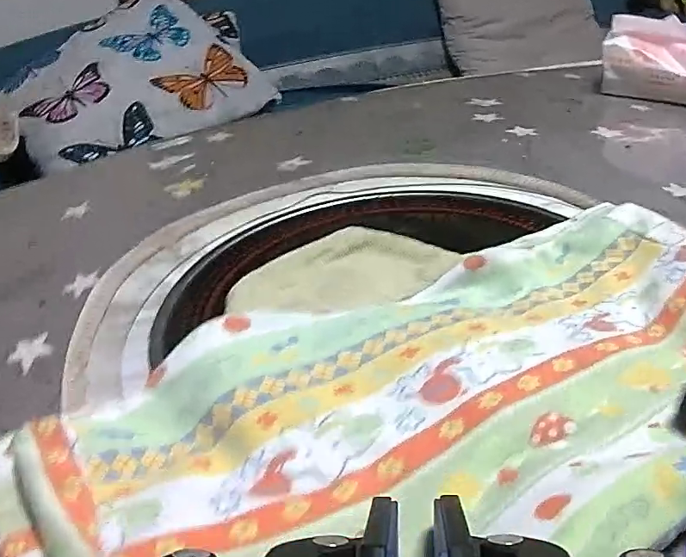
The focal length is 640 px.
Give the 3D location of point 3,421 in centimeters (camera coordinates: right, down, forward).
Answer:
(-14.7, 5.6, 24.2)

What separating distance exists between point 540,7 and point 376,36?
0.568 metres

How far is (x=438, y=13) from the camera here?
1997mm

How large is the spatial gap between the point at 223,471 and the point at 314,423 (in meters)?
0.033

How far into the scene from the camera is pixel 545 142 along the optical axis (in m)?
0.462

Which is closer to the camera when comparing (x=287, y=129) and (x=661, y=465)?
(x=661, y=465)

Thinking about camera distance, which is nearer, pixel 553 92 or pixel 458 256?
pixel 458 256

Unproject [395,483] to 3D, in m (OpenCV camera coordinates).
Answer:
(0.015, 0.058, 0.176)

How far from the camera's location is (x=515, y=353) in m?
0.217

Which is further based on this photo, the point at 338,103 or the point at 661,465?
the point at 338,103

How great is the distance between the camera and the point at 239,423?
20.2 cm

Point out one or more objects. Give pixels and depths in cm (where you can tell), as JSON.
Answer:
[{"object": "butterfly cushion", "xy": [133, 77], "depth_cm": 144.4}, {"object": "pale yellow cloth", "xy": [340, 270], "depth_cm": 30.0}, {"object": "pink tissue pack", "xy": [663, 64], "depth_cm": 54.0}, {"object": "round dark inset", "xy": [374, 214]}, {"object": "colourful patterned cloth", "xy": [392, 391], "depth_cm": 21.0}]

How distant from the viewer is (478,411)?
0.630 feet

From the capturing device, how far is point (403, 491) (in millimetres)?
173

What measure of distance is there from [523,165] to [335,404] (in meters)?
0.271

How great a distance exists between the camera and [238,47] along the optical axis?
179.0 cm

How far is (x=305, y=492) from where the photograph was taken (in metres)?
0.178

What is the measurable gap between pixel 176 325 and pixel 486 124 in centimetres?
31.9
